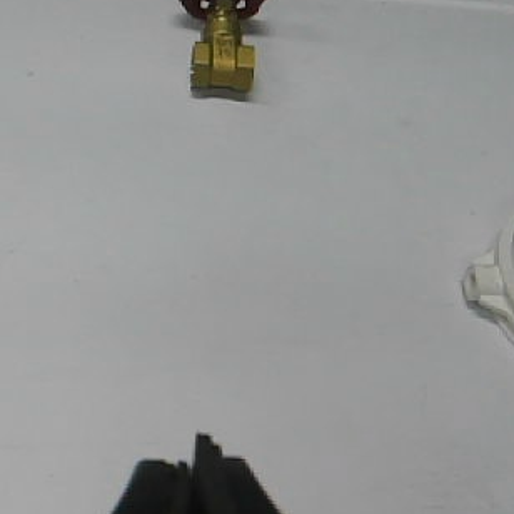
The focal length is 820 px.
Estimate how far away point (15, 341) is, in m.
0.361
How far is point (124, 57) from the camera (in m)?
0.472
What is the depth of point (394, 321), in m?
0.388
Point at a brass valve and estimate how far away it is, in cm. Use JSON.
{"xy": [222, 62], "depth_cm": 44.8}
